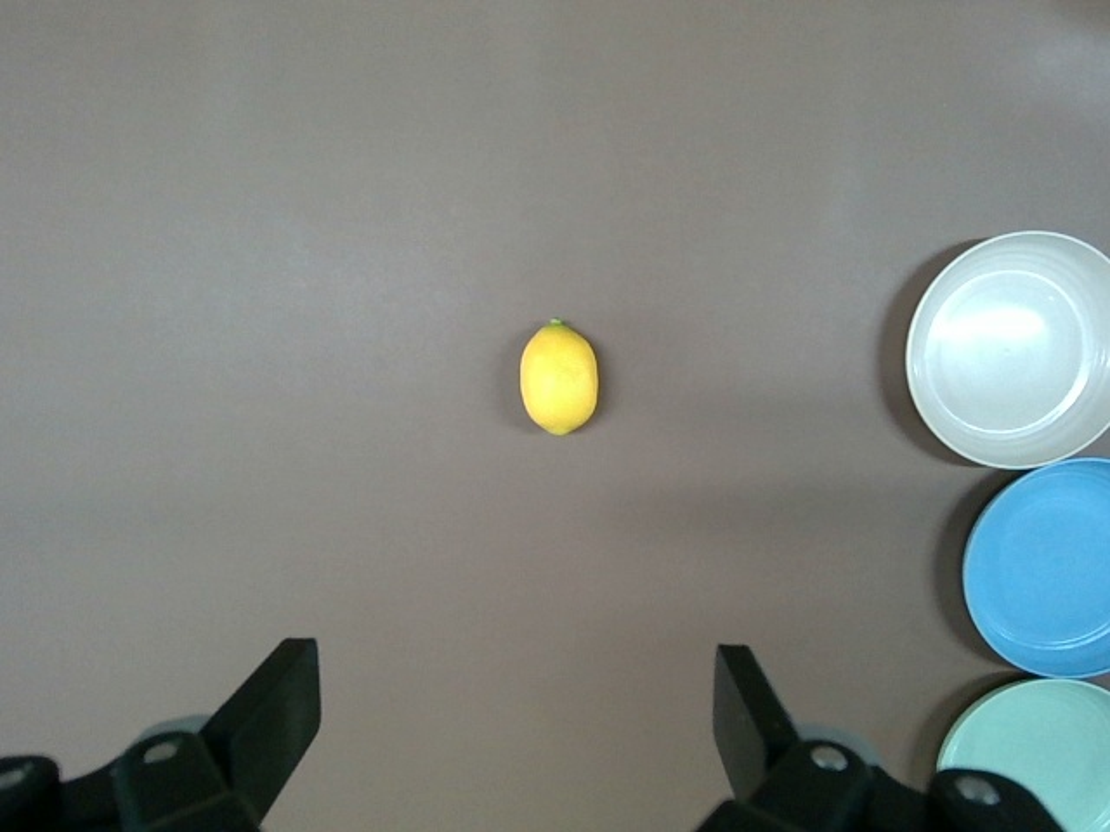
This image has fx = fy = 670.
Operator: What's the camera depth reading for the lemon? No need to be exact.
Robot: Roughly 52 cm.
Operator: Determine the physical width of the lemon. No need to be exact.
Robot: 6 cm
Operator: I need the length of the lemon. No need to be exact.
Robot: 9 cm end to end.
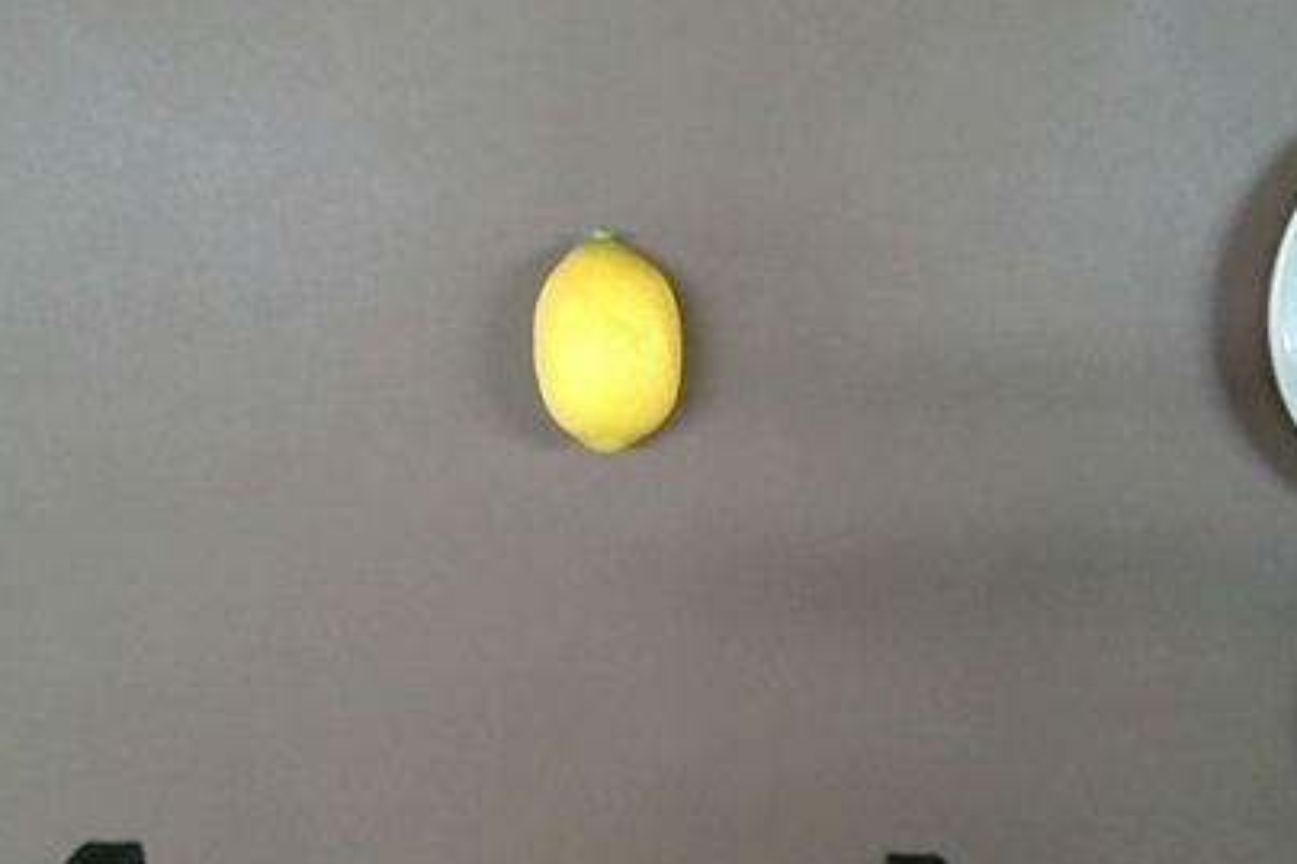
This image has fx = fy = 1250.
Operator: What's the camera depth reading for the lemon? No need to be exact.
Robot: Roughly 50 cm.
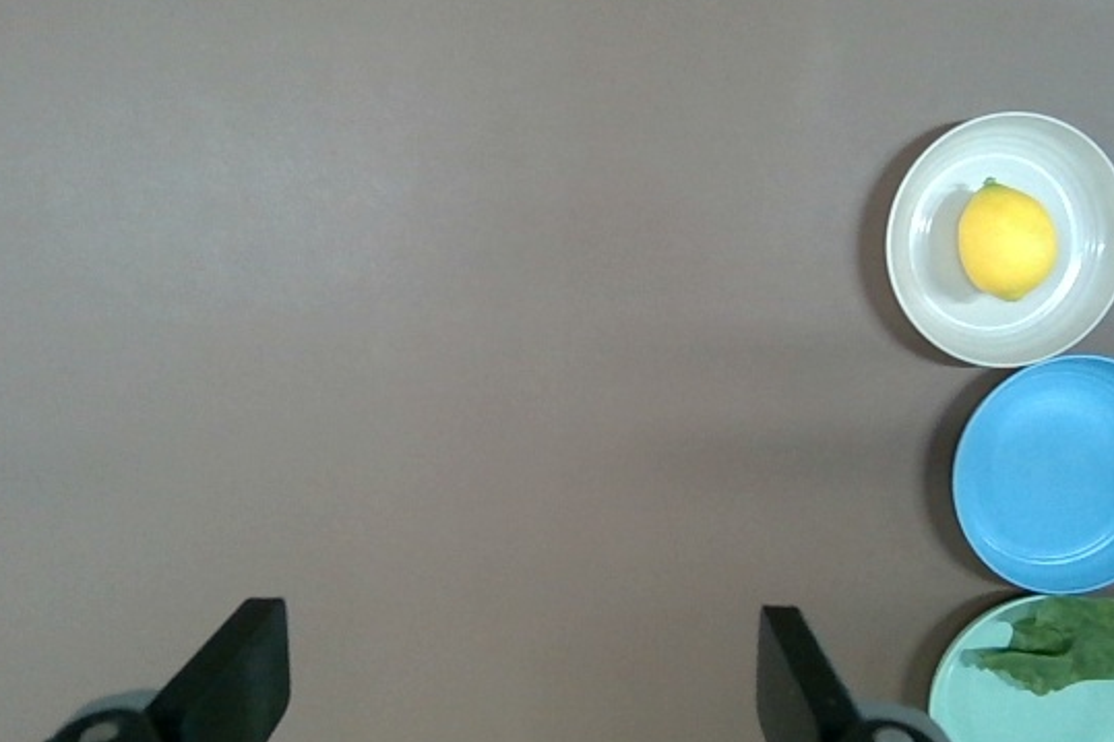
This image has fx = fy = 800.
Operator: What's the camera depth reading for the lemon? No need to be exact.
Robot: Roughly 57 cm.
